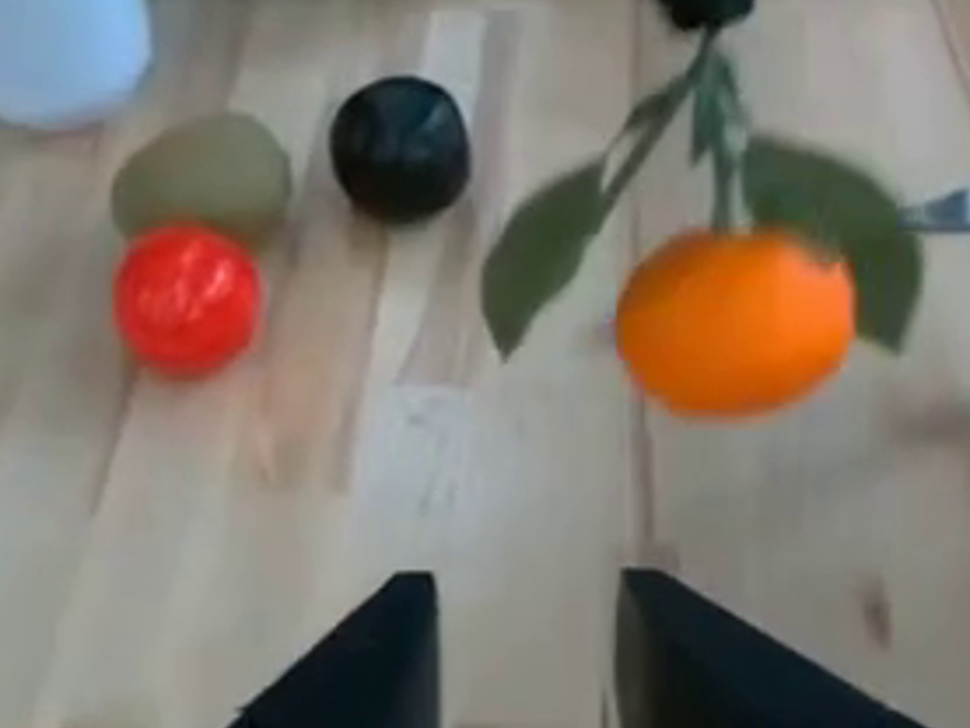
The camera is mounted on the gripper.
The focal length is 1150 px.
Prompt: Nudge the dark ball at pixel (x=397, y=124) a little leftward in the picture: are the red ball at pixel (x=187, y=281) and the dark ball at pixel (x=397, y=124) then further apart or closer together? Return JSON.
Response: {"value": "closer together"}

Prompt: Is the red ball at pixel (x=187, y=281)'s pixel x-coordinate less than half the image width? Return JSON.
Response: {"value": "yes"}

